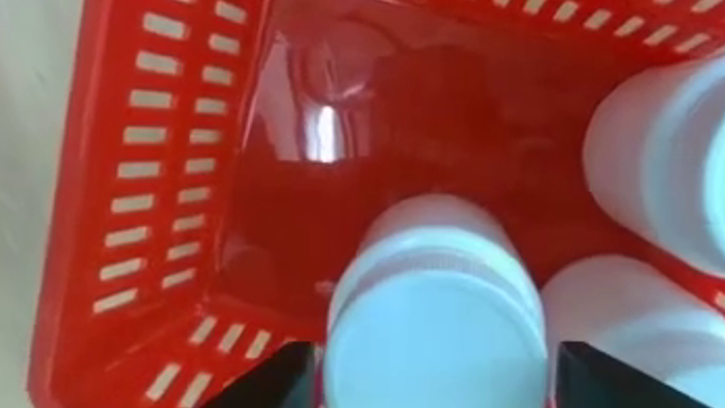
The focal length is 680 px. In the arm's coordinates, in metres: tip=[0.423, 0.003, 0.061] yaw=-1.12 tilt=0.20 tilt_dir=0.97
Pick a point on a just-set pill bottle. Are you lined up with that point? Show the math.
Just-set pill bottle: at (434, 350)
Spot straight below the gripper: (452, 377)
Offset right in the picture ≈ -0.003 m
Offset up in the picture ≈ 0.006 m
Picture right, in the arm's axes = (cos(yaw), sin(yaw)) = (cos(-1.12), sin(-1.12)) = (0.436, -0.900)
Picture up, in the arm's axes = (-sin(yaw), cos(yaw)) = (0.900, 0.436)
Move = offset right × picture right + offset up × picture up = -0.003 × (0.436, -0.900) + 0.006 × (0.900, 0.436) = (0.004, 0.005) m
New position = tip + move = (0.423, 0.003) + (0.004, 0.005) = (0.427, 0.008) m
Length of the move = √(0.004² + 0.005²) = 0.006 m
Lined up (within 0.02 m)? 0.006 < 0.02, so yes
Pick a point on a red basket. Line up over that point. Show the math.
Red basket: at (411, 36)
Spot straight below the gripper: (452, 377)
Offset right in the picture ≈ -0.012 m
Offset up in the picture ≈ 0.061 m
Picture right, in the arm's axes = (cos(yaw), sin(yaw)) = (cos(-1.12), sin(-1.12)) = (0.436, -0.900)
Picture up, in the arm's axes = (-sin(yaw), cos(yaw)) = (0.900, 0.436)
Move = offset right × picture right + offset up × picture up = -0.012 × (0.436, -0.900) + 0.061 × (0.900, 0.436) = (0.050, 0.037) m
New position = tip + move = (0.423, 0.003) + (0.050, 0.037) = (0.473, 0.040) m
Length of the move = √(0.050² + 0.037²) = 0.062 m
Already lined up (within 0.02 m)? 0.062 ≥ 0.02, so no
